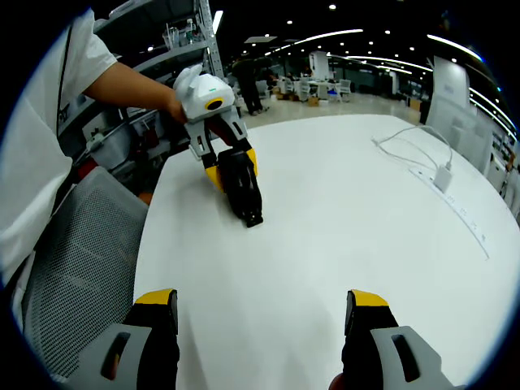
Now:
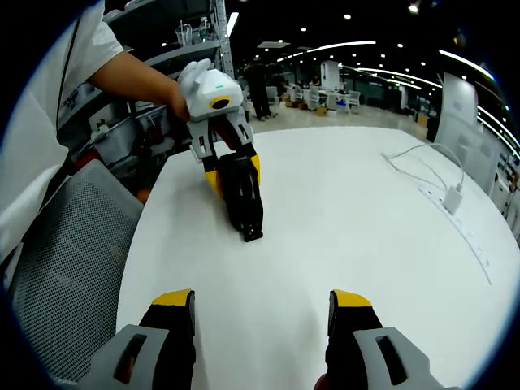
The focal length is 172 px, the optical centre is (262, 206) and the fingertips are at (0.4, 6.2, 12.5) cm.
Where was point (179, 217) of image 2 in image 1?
[182, 213]
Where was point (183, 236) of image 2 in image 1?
[188, 231]
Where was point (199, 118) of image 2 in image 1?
[196, 119]
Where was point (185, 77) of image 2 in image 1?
[180, 83]
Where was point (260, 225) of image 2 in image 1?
[260, 211]
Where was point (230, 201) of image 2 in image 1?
[230, 192]
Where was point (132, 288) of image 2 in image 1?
[144, 283]
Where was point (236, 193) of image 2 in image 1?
[236, 184]
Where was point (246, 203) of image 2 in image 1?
[246, 193]
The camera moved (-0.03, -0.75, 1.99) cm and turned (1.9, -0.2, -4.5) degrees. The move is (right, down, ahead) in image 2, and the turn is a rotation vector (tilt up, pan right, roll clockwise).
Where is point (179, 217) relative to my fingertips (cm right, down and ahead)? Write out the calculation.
Same point in image 1: (182, 213)
Lens distortion: small
Without the rotation = (182, 213) rotated by (-1.9, 0.2, 4.5) degrees = (182, 212)
Disparity in y = 212 - 217 = -5 px, too small to triangulate
Depth by eye ~ 26.9 cm
Right of the camera ~ -14.2 cm
Down from the camera ~ 1.9 cm
Offset = (right, down, depth) - fingertips = (-14.2, 1.9, 26.9) - (0.4, 6.2, 12.5) = (-14.6, -4.3, 14.4) cm
Between the fingers? no
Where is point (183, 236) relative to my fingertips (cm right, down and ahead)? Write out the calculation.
Same point in image 1: (188, 231)
Lens distortion: small
Without the rotation = (188, 231) rotated by (-1.9, 0.2, 4.5) degrees = (186, 231)
Disparity in y = 231 - 236 = -5 px, too small to triangulate
Depth by eye ~ 23.3 cm
Right of the camera ~ -11.7 cm
Down from the camera ~ 4.4 cm
Offset = (right, down, depth) - fingertips = (-11.7, 4.4, 23.3) - (0.4, 6.2, 12.5) = (-12.1, -1.8, 10.8) cm
Between the fingers? no
